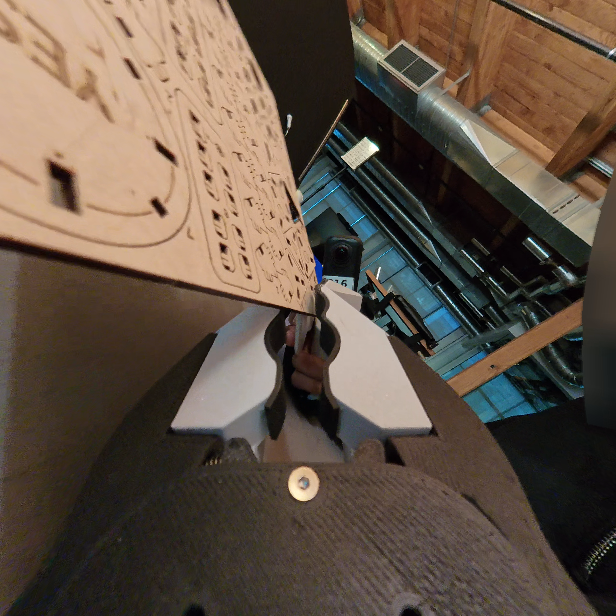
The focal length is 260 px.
Please verify whether the lens is less than 3.2 inches from point (273, 123).
Nope.
Measure the straight-line distance from point (334, 553) to point (190, 100). Roughly is fine. Say it as you would aloud.
Four inches.
Which one is closer up, point (538, 102) or point (107, 15)?
Point (107, 15).
